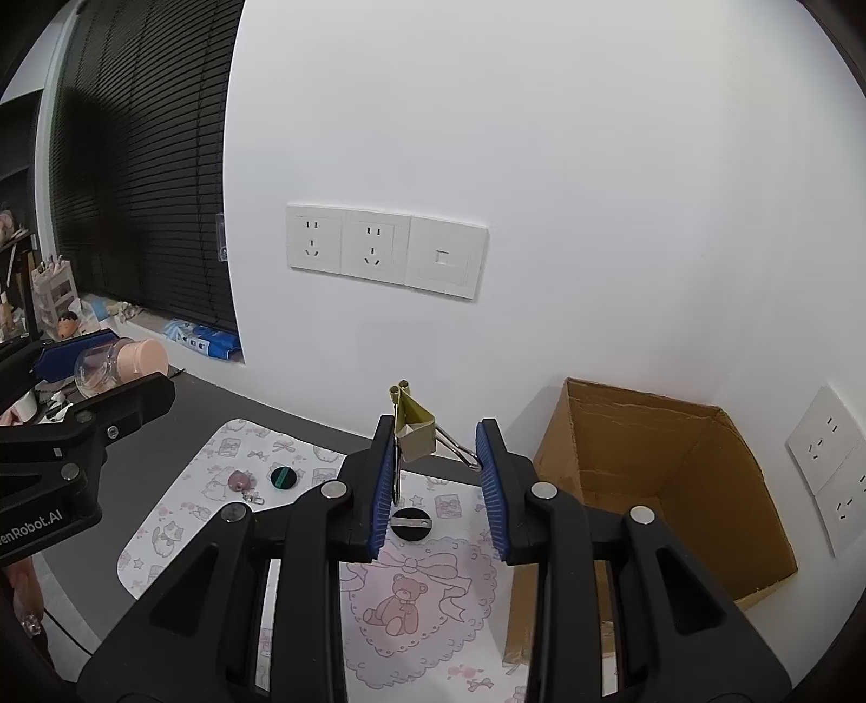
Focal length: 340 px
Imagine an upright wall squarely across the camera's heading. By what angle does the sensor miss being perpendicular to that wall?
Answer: 57°
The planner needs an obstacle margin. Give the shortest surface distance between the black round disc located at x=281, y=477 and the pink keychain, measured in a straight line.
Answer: 1.2 in
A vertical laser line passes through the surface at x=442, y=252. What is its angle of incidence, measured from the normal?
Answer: 89°
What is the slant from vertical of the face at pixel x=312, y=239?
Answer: 1°
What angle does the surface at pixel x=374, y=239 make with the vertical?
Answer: 0°
